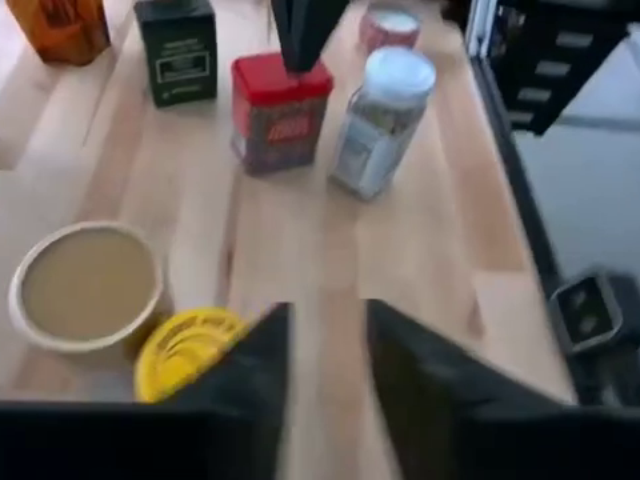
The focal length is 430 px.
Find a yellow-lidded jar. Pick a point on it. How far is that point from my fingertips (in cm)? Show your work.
Where the fingertips would meet: pixel (324, 318), depth ≈ 11.0 cm
Yellow-lidded jar: pixel (190, 359), depth ≈ 15.8 cm
Forward = object depth - fingertip depth = 15.8 - 11.0 = 4.8 cm
Right of the fingertips ≈ -4.5 cm
Down from the fingertips ≈ 2.3 cm
Distance = √(forward² + right² + down²) = √(4.8² + (-4.5)² + 2.3²) = 7.0 cm
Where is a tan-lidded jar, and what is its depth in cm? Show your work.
Position in the image: (88, 282)
Opposite edges: (46, 350), (138, 232)
Span in pixels = √((138 - 46)² + (350 - 232)²) = 150 px
Real span ≈ 5.7 cm
Depth = focal length · real span / span in pixels = 430 · 5.7 / 150 = 16.3 cm
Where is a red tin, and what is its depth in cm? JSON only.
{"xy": [279, 110], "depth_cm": 29.6}
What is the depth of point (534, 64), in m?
0.583
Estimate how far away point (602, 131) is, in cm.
162.2
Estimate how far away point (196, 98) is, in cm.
38.5
